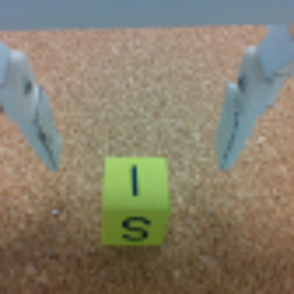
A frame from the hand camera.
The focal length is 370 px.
1. With the gripper opened to 3 inches, will the yellow cube at pixel 134,201 fit between the fingers?
yes
2. In this picture, how far from the camera is the yellow cube at pixel 134,201? Answer in inches.
7.1 inches
